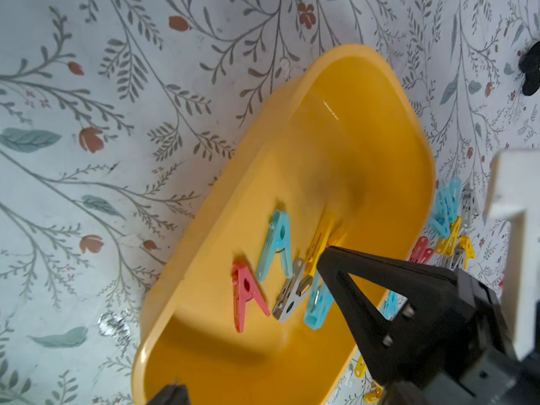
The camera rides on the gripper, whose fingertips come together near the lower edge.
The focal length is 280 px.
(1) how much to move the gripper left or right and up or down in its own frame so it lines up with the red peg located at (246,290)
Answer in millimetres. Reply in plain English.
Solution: The alignment correction needed for the red peg located at (246,290) in the gripper's frame is 38 mm to the left and 42 mm down.
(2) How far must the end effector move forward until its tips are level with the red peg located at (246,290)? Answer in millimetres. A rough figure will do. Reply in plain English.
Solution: Approx. 116 mm.
